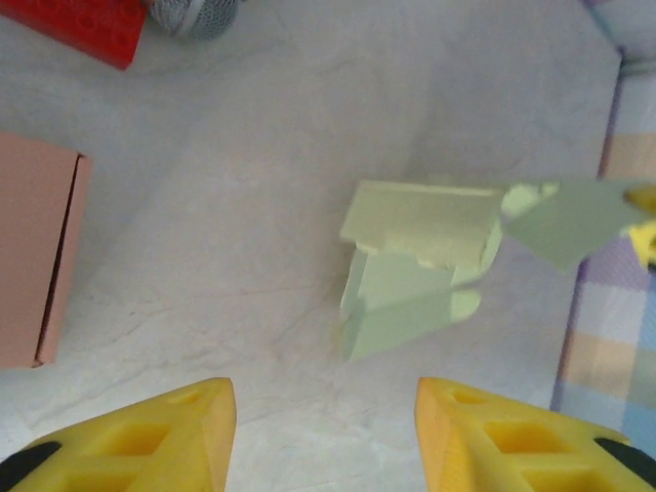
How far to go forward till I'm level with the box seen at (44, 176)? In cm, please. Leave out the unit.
10.3
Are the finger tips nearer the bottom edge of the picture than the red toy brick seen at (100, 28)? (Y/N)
Y
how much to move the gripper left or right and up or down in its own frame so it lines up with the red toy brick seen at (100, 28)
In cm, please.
left 11.2 / up 8.4
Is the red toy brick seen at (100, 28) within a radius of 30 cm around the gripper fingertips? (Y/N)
Y
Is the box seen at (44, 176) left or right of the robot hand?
left
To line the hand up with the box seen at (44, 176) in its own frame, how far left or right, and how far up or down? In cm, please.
left 12.3 / up 2.3
